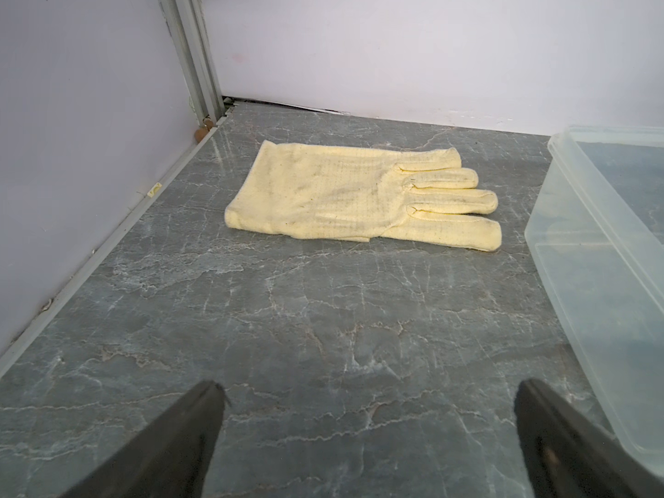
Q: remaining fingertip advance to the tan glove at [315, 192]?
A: Approx. 0.220 m.
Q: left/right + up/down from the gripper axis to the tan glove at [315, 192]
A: Left: 0.045 m / down: 0.024 m.
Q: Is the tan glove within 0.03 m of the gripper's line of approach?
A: Nope.
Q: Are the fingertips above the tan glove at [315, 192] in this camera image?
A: Nope.
